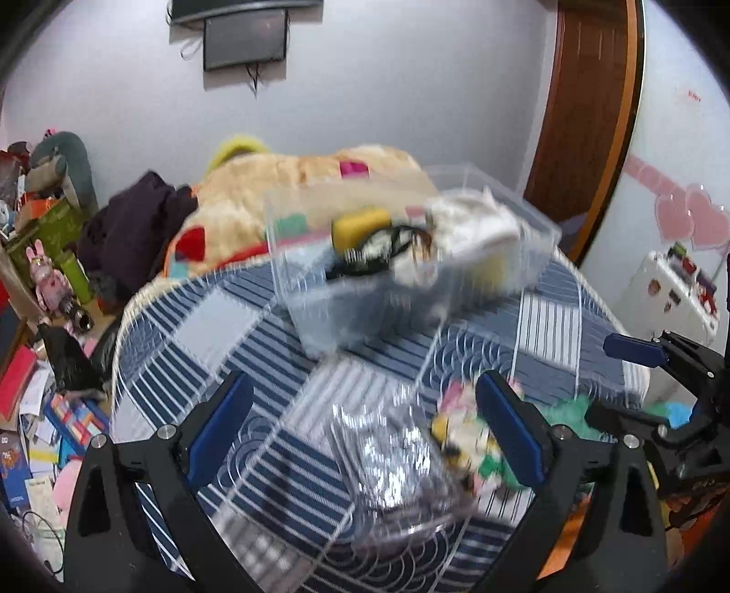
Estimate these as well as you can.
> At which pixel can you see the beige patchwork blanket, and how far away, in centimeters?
(x=310, y=173), 67.2cm
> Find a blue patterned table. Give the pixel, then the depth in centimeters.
(x=219, y=329), 23.3cm
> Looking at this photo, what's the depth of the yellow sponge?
around 28.0cm
